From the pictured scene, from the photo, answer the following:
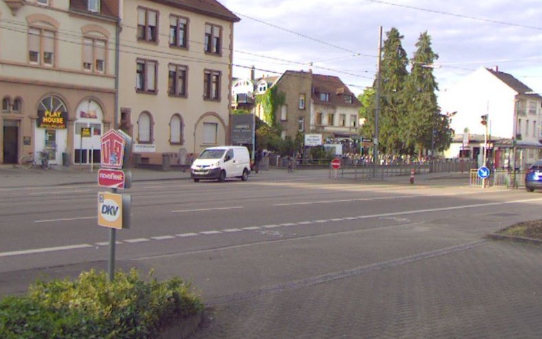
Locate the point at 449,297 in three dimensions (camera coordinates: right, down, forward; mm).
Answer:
(2070, 1437, 8235)

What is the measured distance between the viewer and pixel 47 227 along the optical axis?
13538mm

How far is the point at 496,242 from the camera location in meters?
13.2

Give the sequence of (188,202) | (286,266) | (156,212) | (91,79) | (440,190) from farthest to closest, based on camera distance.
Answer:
(91,79)
(440,190)
(188,202)
(156,212)
(286,266)

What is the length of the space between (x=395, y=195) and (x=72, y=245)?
16.7 metres

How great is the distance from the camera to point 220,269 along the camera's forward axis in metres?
9.76

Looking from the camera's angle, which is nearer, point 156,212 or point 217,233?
point 217,233

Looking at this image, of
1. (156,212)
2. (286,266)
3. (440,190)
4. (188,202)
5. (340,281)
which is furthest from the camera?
(440,190)

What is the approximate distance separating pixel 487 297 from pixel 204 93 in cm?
4448

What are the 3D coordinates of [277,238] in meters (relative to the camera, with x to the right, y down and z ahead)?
(0.10, 1.31, 13.63)

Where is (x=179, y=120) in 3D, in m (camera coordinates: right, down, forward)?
(-6.76, -3.41, 49.31)

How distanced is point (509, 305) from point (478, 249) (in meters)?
4.68

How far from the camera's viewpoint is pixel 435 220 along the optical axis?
18.0 metres

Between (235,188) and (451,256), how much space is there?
1561 cm

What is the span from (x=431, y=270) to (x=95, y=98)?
3606cm

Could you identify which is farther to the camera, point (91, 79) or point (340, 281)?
point (91, 79)

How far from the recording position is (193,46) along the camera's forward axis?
50260 millimetres

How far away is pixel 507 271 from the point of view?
32.5 feet

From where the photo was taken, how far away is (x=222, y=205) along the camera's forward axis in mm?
19318

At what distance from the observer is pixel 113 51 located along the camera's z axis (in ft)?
143

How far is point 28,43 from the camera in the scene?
126 feet

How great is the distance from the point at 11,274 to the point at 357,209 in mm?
13056

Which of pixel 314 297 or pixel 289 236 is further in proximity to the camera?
pixel 289 236
